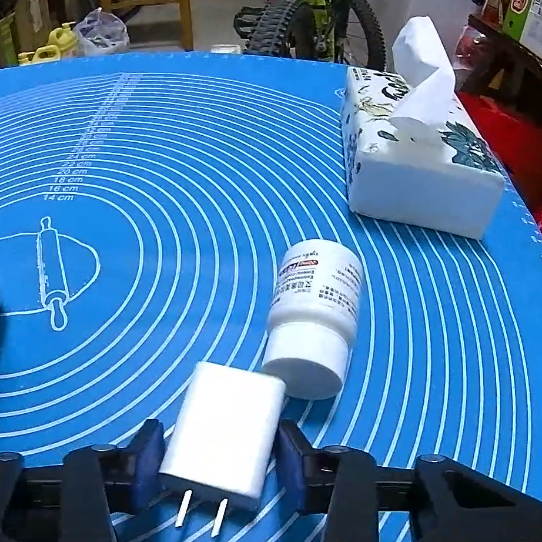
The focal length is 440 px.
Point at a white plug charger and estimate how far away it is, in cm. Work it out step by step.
Location: (218, 449)
Opposite edges: (170, 439), (268, 462)
Size in the image = sqrt((268 - 170)^2 + (462 - 439)^2) = 101 px
Actual size: about 3.3 cm
Depth = focal length * actual size / size in the image = 440 * 3.3 / 101 = 14.4 cm
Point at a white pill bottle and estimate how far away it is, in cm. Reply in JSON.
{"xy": [317, 295], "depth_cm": 16.5}
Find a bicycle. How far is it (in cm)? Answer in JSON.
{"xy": [330, 34], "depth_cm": 65.1}
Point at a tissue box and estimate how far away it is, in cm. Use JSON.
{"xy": [447, 186], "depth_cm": 21.4}
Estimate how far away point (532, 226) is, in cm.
25.5
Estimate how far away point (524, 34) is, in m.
0.588
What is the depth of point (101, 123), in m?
0.318
